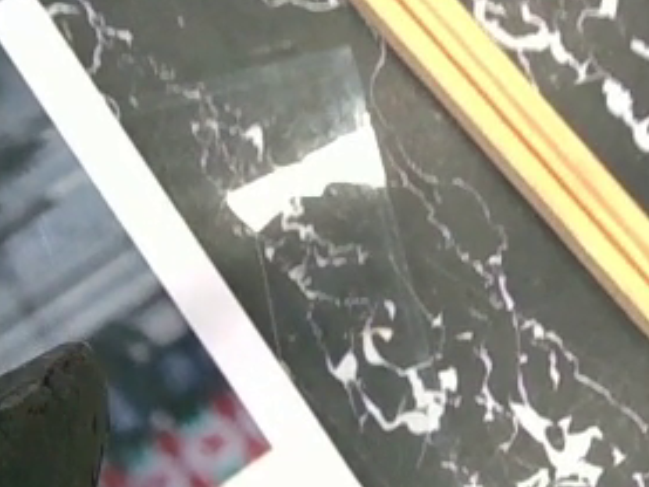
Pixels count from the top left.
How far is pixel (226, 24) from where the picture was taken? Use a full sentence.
Relative to the camera, pixel (226, 24) sits at a depth of 13.2 inches.
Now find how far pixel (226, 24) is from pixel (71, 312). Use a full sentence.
Taking depth into account, pixel (71, 312) and pixel (226, 24) are 4.1 inches apart.
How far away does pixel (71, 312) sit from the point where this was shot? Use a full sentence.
Relative to the camera, pixel (71, 312) sits at a depth of 13.1 inches.
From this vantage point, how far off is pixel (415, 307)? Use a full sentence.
Measured from the camera, pixel (415, 307) is 13.2 inches away.
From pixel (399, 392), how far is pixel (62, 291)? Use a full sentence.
The segment joining pixel (399, 392) and pixel (62, 291) has a length of 4.5 inches.
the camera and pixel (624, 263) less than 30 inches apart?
yes
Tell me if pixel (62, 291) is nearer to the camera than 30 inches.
yes
